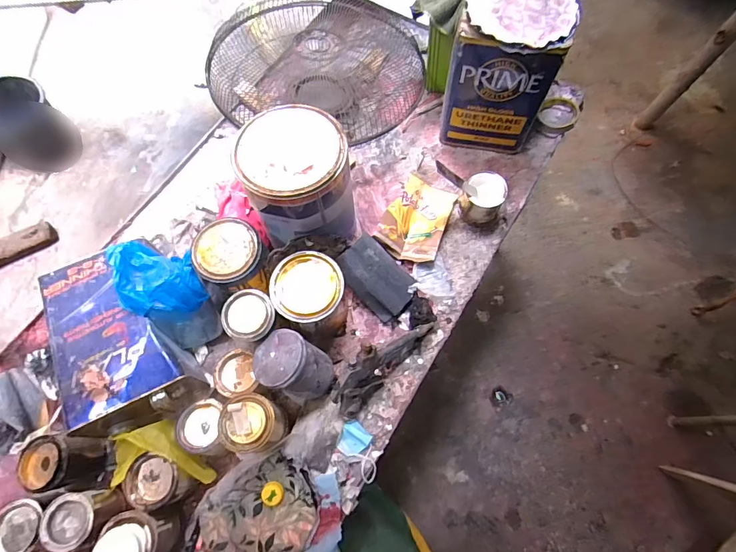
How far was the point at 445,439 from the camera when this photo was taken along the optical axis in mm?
1260

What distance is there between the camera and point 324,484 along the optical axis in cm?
58.2

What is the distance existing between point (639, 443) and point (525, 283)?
61.5 cm

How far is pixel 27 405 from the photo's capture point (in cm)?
62.7

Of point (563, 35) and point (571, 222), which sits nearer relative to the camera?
point (563, 35)

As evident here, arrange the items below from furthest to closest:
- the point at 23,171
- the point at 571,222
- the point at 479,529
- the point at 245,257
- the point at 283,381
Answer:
1. the point at 23,171
2. the point at 571,222
3. the point at 479,529
4. the point at 245,257
5. the point at 283,381

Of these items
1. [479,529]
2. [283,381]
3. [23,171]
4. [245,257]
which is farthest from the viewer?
[23,171]

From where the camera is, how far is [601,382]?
4.396 ft

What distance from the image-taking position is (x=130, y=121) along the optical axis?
1757mm

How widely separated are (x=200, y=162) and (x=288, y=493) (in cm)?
62.8

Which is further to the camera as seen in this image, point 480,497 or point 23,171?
point 23,171

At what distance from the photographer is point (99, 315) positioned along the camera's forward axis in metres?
0.575

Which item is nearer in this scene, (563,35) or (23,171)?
(563,35)

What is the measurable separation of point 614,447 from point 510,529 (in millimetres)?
423

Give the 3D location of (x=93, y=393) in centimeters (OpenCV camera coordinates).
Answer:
(-36.6, 15.7, 53.4)

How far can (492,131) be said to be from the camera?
76.1cm

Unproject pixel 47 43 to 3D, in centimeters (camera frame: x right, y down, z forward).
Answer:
(-154.6, -112.1, 193.3)

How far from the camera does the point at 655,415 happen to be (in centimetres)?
133.5

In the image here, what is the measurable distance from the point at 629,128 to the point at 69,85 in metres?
2.508

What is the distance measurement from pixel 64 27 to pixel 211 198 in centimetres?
199.0

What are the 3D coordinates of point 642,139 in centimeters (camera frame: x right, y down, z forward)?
(113.2, -56.5, 165.3)

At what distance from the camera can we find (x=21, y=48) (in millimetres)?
1814

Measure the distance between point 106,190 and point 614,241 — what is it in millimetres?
2024
